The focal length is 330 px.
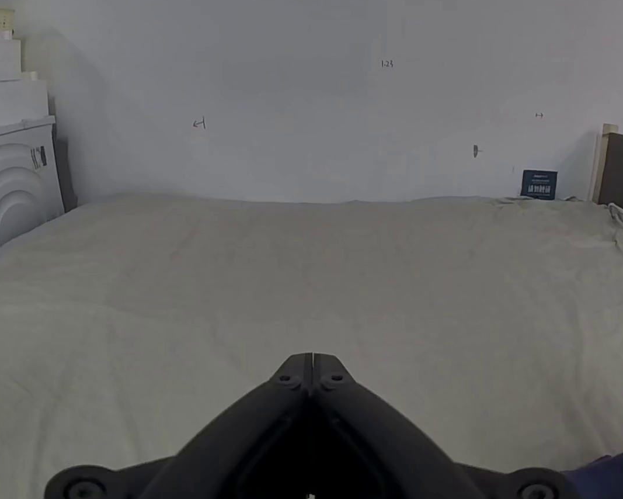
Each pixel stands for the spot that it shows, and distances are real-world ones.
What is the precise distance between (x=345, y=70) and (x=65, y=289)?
99.1 centimetres

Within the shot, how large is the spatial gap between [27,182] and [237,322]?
3.295ft

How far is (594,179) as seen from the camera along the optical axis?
1.023m

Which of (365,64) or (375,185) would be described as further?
(375,185)

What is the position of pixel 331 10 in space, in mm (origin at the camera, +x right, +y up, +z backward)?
(66, 767, -881)

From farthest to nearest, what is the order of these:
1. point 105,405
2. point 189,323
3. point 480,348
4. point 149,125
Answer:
point 149,125 → point 189,323 → point 480,348 → point 105,405

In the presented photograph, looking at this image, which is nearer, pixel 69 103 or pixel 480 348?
pixel 480 348

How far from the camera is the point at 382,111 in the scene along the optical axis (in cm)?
101.7

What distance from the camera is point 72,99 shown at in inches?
39.97

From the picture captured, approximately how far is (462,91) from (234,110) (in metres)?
0.791

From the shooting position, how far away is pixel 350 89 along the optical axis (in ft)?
3.256

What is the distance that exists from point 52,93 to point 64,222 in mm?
673

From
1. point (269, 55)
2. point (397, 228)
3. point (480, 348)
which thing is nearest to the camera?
point (480, 348)

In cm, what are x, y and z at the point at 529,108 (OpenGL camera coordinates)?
(81.3, 50.2, -97.7)

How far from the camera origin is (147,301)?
517 mm

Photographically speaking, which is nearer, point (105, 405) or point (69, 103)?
point (105, 405)

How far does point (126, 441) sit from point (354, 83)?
3.545 ft

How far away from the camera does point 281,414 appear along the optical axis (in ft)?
0.264

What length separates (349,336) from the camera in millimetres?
460

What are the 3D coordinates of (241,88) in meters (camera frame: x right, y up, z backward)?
(-0.237, 0.534, -1.002)

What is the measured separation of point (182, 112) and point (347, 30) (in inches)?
24.88

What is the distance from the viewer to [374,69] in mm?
960

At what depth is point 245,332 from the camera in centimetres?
46.6
